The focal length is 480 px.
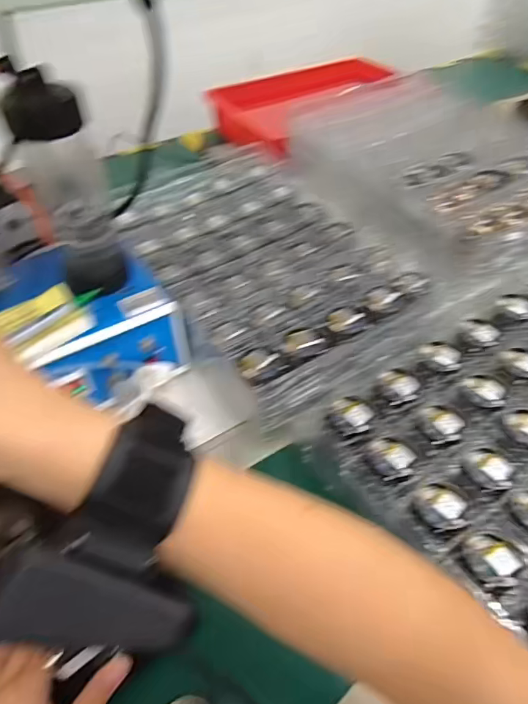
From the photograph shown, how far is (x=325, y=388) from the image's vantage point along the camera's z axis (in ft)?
1.631

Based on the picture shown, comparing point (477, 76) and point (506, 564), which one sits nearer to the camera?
point (506, 564)

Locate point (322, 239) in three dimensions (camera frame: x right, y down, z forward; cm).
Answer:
(8.0, -15.2, 64.8)

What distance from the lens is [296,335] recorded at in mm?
516

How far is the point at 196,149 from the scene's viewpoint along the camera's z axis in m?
1.044

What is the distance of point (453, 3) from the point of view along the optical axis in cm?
152.9

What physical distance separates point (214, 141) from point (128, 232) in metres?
0.502

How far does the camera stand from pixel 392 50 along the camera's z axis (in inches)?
68.80

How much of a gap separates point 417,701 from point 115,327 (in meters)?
0.383

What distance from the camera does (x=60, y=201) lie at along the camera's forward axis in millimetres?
459

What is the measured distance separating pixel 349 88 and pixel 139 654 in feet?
2.881

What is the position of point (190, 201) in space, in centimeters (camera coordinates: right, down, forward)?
(-10.9, -22.5, 71.5)

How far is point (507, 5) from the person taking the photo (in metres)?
1.411

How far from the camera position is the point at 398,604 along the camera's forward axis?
204mm

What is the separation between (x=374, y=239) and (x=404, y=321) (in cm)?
15.0

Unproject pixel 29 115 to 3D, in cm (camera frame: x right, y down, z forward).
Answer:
(-18.7, -18.8, 38.1)

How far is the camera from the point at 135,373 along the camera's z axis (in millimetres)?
506

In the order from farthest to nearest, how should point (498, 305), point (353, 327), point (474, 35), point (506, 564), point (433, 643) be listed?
point (474, 35) → point (498, 305) → point (353, 327) → point (506, 564) → point (433, 643)

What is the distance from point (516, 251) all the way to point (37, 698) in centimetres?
65.9

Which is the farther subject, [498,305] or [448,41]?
[448,41]

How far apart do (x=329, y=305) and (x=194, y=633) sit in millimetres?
353

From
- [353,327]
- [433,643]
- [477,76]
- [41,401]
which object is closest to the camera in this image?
[41,401]

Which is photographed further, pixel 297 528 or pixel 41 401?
pixel 297 528
